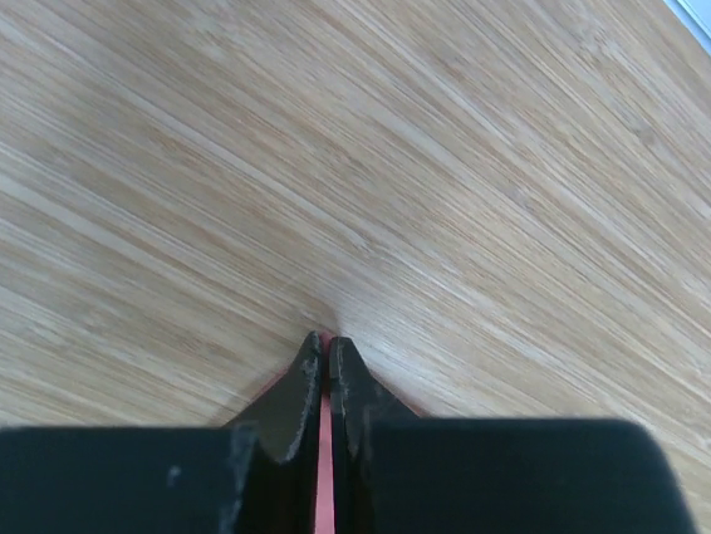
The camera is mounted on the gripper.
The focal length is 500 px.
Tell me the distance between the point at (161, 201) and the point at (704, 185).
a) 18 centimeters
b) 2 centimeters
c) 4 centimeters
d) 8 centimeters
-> a)
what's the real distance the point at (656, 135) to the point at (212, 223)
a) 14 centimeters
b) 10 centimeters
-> a)
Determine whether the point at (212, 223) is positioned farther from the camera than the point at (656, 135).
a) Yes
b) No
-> b)
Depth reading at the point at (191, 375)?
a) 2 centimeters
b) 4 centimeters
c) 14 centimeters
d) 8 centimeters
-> c)
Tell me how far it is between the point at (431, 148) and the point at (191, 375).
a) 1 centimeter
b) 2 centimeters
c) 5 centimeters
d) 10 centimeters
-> d)
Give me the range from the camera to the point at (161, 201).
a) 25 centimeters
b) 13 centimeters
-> b)
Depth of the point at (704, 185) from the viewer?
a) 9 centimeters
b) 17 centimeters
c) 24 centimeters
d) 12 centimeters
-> b)
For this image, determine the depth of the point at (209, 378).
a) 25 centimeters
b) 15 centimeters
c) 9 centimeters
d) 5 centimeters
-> b)
